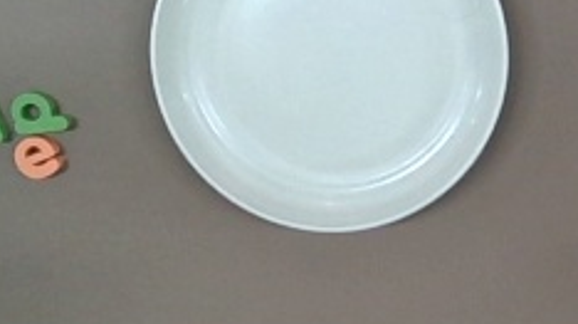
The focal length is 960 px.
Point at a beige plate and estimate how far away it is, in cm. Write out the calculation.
Location: (327, 53)
Edges: (149, 54), (510, 54)
Apparent size = 510 - 149 = 361 px
Actual size ≈ 20.2 cm
Distance = focal length · actual size / apparent size = 960 · 20.2 / 361 = 53.7 cm
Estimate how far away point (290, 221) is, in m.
0.559
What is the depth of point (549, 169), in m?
0.566
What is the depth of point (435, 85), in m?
0.551
